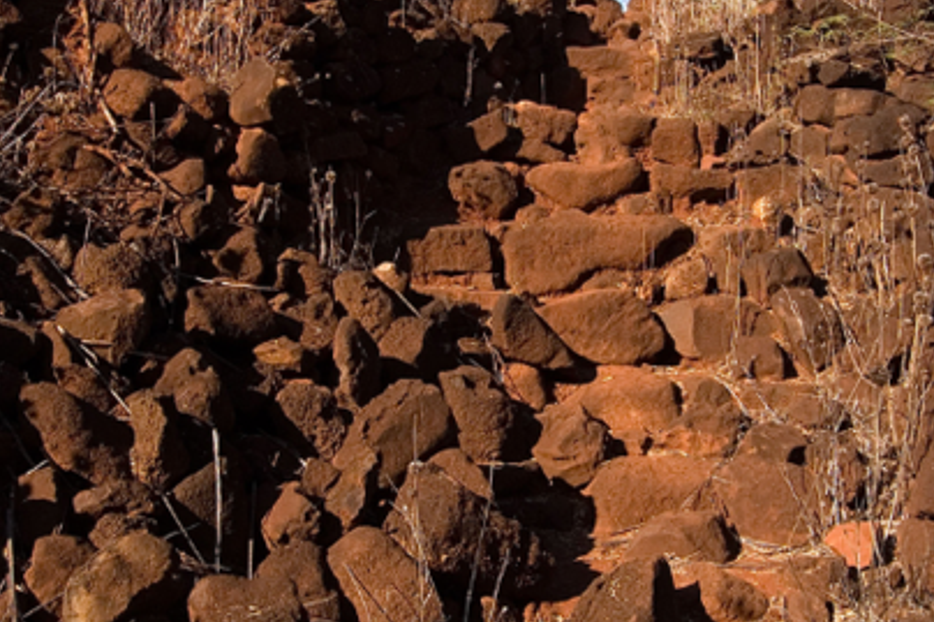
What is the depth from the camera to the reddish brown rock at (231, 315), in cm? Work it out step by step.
Edge pixels: (184, 313), (276, 323)
Actual size across the line of sight ≈ 37.1 cm
Apparent size = √((276 - 184)² + (323 - 313)²) = 93 px
Focal length ≈ 1400 px
Depth = focal length × actual size / apparent size = 1400 × 37.1 / 93 = 558.5 cm
